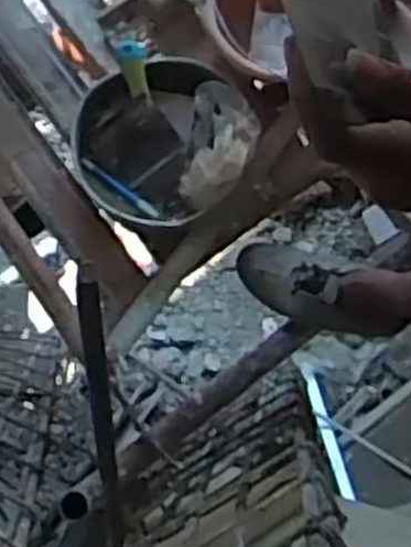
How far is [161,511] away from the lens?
4.637 feet

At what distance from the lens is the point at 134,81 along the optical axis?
4.216 ft

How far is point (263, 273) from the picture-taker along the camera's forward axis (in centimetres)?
130.7

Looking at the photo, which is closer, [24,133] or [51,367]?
[24,133]

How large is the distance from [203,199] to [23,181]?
281mm

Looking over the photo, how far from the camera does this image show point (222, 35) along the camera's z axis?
47.49 inches

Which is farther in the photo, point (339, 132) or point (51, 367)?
point (51, 367)

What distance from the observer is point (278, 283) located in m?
1.302

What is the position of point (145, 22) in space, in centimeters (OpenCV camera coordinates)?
(-9.3, -39.5, 135.6)

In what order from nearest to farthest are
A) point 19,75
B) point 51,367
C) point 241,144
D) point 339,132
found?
point 339,132
point 241,144
point 19,75
point 51,367

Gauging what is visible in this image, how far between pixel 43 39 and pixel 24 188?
0.257m

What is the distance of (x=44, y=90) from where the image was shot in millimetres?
1353

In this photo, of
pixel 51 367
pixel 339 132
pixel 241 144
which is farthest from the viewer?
pixel 51 367

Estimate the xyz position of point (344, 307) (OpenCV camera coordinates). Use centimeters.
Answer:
(19.7, 4.6, 129.5)

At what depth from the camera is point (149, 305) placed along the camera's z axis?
129.6cm

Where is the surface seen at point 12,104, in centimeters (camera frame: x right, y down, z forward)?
(-30.1, -26.5, 134.5)

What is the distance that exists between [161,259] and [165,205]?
0.100 meters

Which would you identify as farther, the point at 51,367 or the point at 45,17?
the point at 51,367

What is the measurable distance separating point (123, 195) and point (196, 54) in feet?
0.866

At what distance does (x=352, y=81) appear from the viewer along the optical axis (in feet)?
1.162

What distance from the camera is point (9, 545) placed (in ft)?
3.729

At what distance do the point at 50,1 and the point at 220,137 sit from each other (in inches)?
15.58

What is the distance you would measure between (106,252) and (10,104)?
0.916 feet
